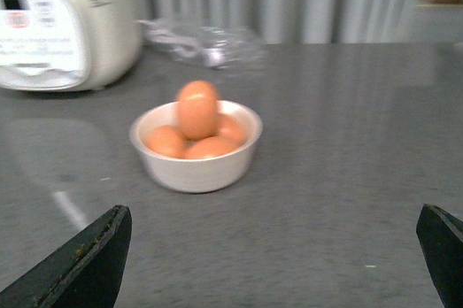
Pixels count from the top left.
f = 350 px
Should the hand be moved left or right to match up with the egg at <197, 108>?
Options: left | right
left
Would the egg at <197, 108> remain out ahead of the end effector after it moves 10 centimeters forward?
Options: No | Yes
Yes
Do you need to move left to be aligned with the bowl at <195, 172>?
Options: Yes | No
Yes
